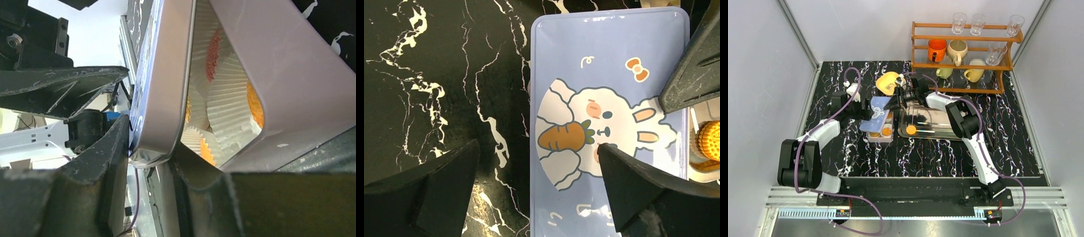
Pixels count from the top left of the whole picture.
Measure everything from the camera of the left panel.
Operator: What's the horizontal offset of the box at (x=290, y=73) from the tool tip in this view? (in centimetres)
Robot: 5.8 cm to the right
